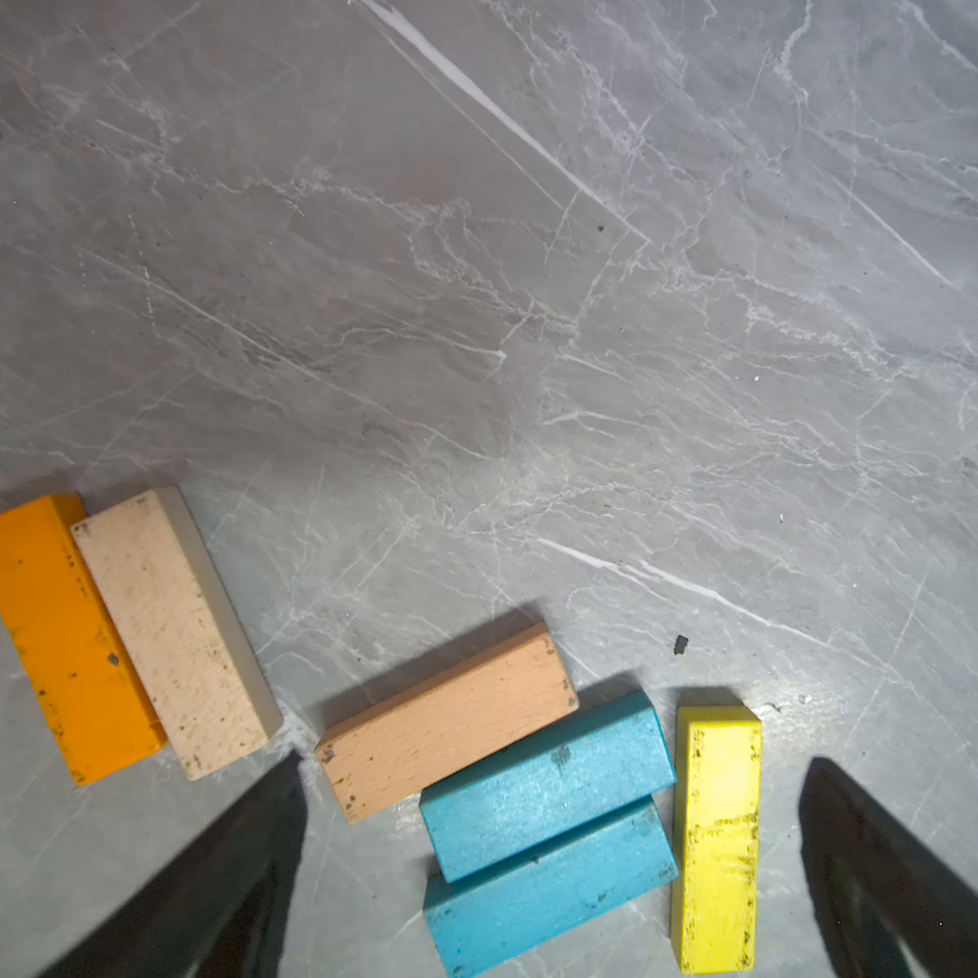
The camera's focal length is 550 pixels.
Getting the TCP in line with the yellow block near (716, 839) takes 59 mm right and 116 mm down.
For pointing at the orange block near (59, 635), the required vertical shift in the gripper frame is down.
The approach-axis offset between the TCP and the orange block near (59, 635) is 75 mm.
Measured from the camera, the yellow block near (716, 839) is 204 mm away.
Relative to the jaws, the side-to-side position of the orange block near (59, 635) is 162 mm left.
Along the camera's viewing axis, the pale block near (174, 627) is 181 mm out.
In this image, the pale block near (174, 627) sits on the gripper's left.
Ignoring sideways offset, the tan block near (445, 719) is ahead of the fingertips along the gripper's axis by 73 mm.
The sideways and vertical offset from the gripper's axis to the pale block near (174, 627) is 127 mm left and 34 mm down.
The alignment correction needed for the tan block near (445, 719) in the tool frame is 39 mm left and 68 mm down.
